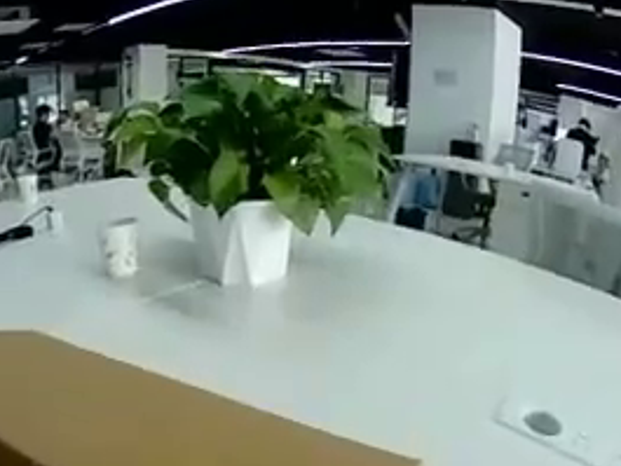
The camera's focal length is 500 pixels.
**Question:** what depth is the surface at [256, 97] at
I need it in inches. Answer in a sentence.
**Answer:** The surface at [256, 97] lies at roughly 24.0 inches from the camera.

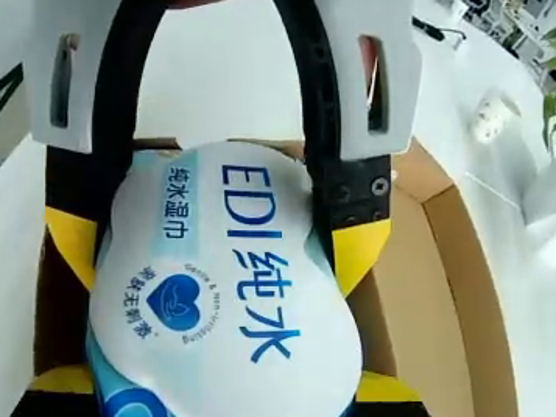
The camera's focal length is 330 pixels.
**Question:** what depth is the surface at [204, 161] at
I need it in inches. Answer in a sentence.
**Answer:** The surface at [204, 161] lies at roughly 4.5 inches from the camera.

